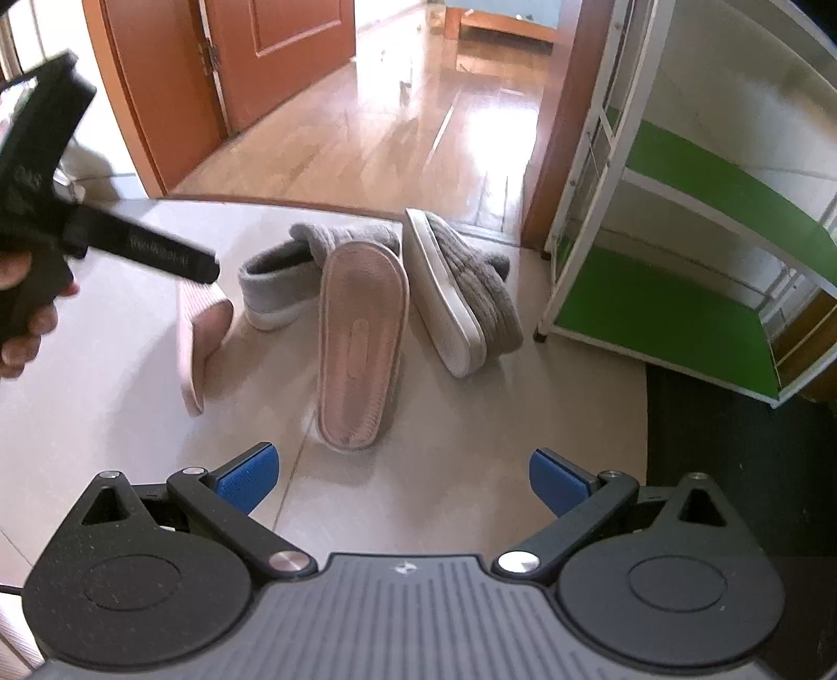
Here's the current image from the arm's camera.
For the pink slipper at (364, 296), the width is 9.7 cm.
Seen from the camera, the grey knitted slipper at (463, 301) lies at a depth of 44.7 cm.
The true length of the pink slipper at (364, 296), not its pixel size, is 24.0 cm.
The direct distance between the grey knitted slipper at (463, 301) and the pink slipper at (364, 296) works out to 11.5 cm.
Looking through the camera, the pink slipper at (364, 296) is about 45.2 cm away.
